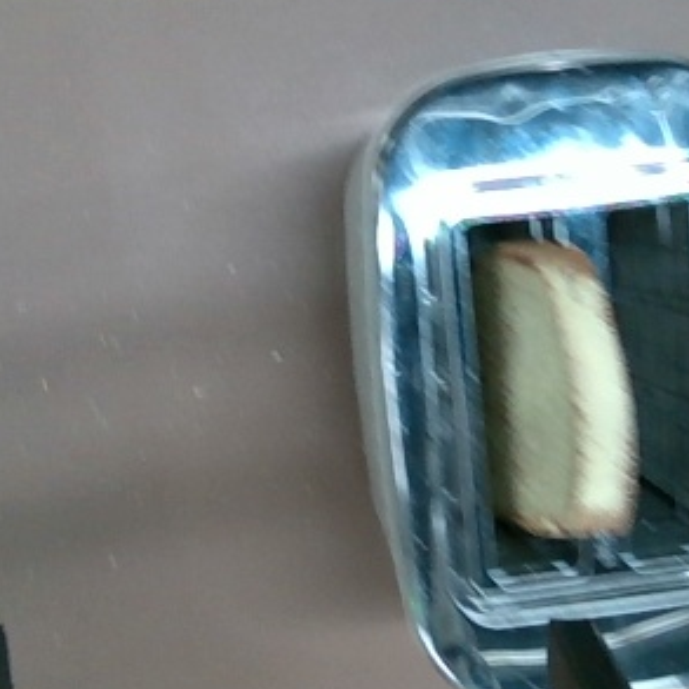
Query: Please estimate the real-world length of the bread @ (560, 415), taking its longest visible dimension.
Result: 10.7 centimetres.
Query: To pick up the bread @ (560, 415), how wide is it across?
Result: 5.4 centimetres.
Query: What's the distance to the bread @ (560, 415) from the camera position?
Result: 32.5 centimetres.
